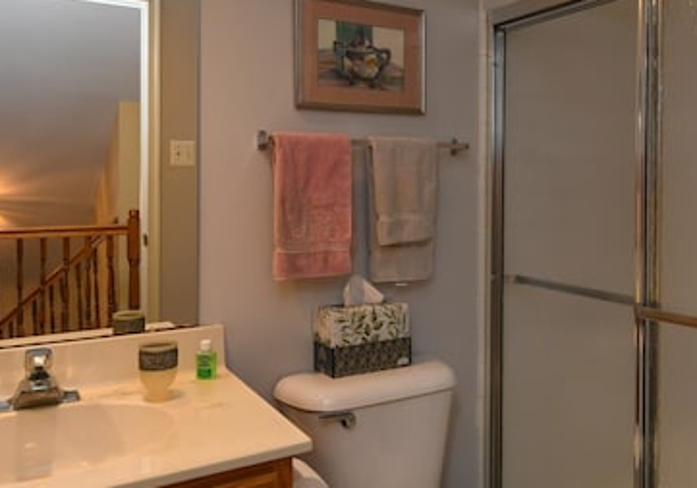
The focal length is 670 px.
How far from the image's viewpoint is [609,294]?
73.1 inches

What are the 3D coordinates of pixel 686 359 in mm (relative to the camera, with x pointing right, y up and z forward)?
(834, -288, 1636)

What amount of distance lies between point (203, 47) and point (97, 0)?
25cm

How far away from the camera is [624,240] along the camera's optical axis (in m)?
1.82

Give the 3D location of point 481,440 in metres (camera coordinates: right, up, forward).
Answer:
(0.44, -0.65, 2.15)

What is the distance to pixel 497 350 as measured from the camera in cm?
213

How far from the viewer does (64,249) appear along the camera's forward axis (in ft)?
4.95

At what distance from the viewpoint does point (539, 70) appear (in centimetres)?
206

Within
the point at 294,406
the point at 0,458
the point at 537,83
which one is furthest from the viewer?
the point at 537,83

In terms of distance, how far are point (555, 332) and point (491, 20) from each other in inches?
38.1

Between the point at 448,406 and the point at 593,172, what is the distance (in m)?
0.77

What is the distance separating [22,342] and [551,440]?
150 cm

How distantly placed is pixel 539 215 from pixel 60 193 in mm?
1344

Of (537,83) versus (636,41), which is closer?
(636,41)

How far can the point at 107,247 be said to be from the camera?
155 centimetres

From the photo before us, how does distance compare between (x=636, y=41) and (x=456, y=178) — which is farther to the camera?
(x=456, y=178)

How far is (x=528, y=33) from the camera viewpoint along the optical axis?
6.81ft

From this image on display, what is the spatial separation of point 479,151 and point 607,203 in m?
0.43

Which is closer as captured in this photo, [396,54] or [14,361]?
[14,361]

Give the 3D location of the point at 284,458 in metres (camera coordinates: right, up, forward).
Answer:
(-0.11, -0.37, 1.14)

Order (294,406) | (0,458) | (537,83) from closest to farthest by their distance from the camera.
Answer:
1. (0,458)
2. (294,406)
3. (537,83)

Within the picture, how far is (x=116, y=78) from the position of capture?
158 cm

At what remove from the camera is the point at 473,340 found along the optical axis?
6.95ft
